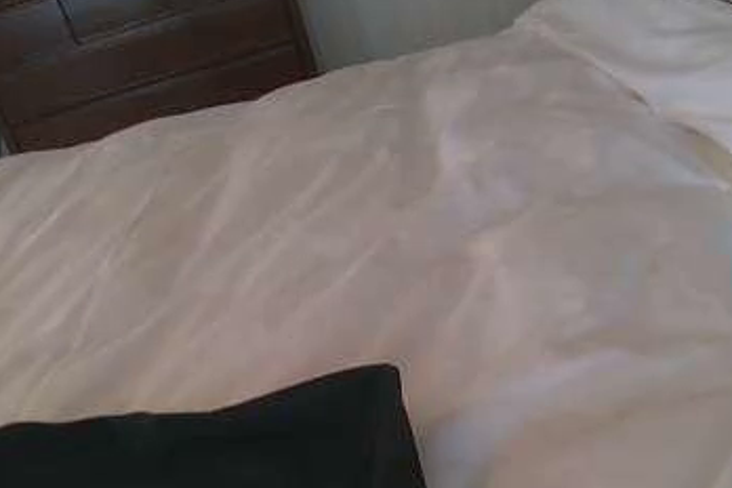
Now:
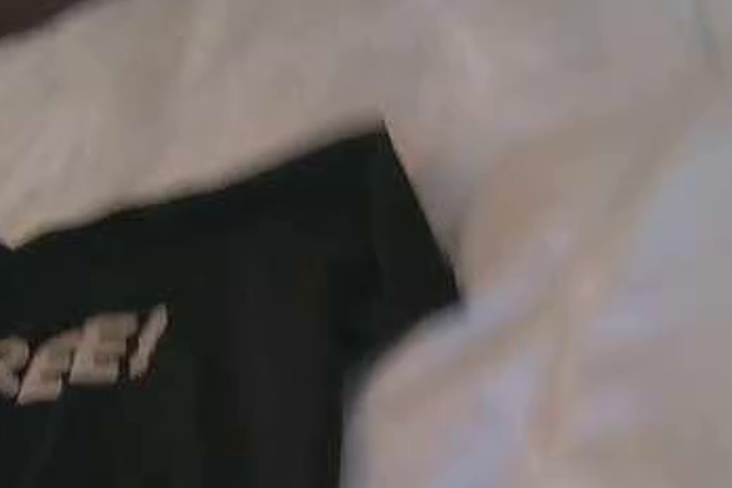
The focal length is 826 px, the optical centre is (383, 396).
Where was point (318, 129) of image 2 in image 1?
[328, 347]
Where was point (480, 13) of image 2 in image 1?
[515, 235]
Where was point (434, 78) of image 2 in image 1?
[458, 307]
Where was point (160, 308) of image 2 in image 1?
out of view
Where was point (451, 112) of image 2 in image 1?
[471, 357]
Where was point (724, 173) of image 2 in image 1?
out of view
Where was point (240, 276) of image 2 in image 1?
out of view
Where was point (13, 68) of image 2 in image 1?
[41, 185]
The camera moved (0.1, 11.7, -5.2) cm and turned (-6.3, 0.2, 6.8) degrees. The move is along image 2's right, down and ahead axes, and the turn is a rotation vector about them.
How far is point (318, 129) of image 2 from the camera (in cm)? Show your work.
Match in image 1: (328, 347)
Lens distortion: small
Without the rotation = (328, 347) rotated by (6.3, -0.2, -6.8) degrees = (313, 262)
Parallax in y = 262 - 129 = 133 px
Pixels from centre = 262 - 396 = -134 px
Depth = (focal length * move down - pixels from centre * move ahead) / parallax = (826 * 11.7 - (-134) * (-5.2)) / 133 = (9664.2 - 696.8) / 133 = 8967.4 / 133 = 67.4 cm
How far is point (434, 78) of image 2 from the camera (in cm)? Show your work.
Match in image 1: (458, 307)
Lens distortion: small
Without the rotation = (458, 307) rotated by (6.3, -0.2, -6.8) degrees = (440, 206)
Parallax in y = 206 - 78 = 128 px
Pixels from centre = 206 - 396 = -190 px
Depth = (focal length * move down - pixels from centre * move ahead) / parallax = (826 * 11.7 - (-190) * (-5.2)) / 128 = (9664.2 - 988) / 128 = 8676.2 / 128 = 67.8 cm
